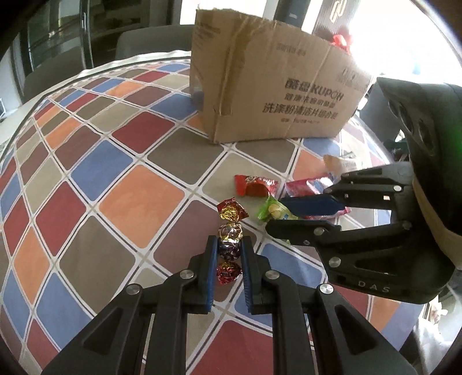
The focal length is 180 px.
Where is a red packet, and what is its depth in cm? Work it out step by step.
Position in the image: (247, 185)
Endpoints: (235, 185), (277, 186)
Apparent span = √((277 − 235)² + (186 − 185)²) = 42 px
Actual span ≈ 4.2 cm
Depth = focal length × actual span / apparent span = 180 × 4.2 / 42 = 18.0 cm
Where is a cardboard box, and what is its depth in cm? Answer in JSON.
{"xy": [263, 78], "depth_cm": 13.8}
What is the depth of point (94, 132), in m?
0.191
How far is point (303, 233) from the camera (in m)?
0.116
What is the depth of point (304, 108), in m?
0.185
